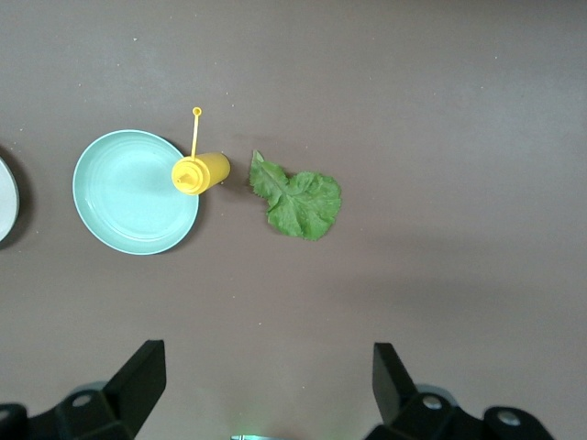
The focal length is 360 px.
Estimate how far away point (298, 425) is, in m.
0.682
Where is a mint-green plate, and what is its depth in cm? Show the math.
Pixel: (129, 203)
Endpoints: (110, 133), (156, 252)
Size in pixels = sqrt((156 - 110)^2 + (252 - 133)^2) = 128 px
Actual size: about 19.7 cm
Depth = focal length * actual size / size in pixels = 360 * 19.7 / 128 = 55.4 cm
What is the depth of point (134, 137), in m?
0.545
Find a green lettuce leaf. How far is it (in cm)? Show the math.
Pixel: (304, 201)
Endpoints: (251, 185), (336, 215)
Size in pixels = sqrt((336 - 251)^2 + (215 - 185)^2) = 90 px
Actual size: about 14.5 cm
Depth = focal length * actual size / size in pixels = 360 * 14.5 / 90 = 58.0 cm
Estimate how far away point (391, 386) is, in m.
0.118
